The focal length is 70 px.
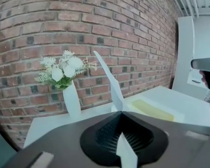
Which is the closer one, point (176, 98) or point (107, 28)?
point (107, 28)

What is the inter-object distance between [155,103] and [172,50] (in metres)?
1.058

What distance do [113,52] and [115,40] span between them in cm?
7.7

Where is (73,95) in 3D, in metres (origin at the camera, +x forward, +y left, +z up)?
(0.358, 0.155, -0.057)

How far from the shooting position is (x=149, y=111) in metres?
0.355

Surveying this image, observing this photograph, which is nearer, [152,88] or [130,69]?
[130,69]

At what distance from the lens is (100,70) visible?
432 millimetres

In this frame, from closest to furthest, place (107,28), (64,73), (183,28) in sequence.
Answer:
(64,73) → (107,28) → (183,28)

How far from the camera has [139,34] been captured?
452 millimetres

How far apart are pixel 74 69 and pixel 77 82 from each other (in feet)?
0.545

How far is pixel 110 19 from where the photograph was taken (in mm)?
343

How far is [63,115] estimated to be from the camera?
16.22 inches

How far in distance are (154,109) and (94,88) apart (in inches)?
14.87

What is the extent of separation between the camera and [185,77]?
2.377 feet

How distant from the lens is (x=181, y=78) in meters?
0.799

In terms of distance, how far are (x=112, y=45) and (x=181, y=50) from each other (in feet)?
4.173

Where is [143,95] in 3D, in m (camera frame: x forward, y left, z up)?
(0.590, -0.344, -0.112)

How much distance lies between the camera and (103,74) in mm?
446

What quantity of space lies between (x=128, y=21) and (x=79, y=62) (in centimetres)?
44.5

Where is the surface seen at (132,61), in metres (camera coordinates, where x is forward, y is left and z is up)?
(0.505, -0.202, 0.173)

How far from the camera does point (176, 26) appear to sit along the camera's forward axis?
2.187 feet

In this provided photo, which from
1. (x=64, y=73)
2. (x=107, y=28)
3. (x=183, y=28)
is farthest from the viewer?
(x=183, y=28)

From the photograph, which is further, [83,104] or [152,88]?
[152,88]
